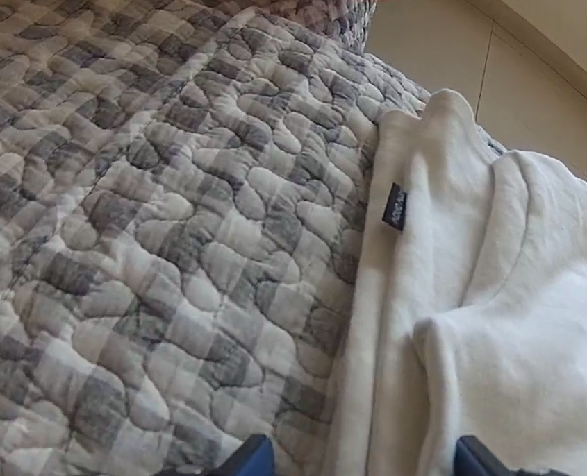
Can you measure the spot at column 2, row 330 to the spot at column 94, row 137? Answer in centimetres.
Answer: 9.5 cm
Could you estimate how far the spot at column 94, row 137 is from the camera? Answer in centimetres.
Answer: 20.6 cm
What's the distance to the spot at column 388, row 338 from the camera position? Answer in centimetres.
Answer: 17.4 cm
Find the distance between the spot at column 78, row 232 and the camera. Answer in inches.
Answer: 6.8 in
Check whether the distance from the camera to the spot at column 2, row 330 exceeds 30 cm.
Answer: No
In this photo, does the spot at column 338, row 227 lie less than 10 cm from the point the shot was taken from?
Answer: No
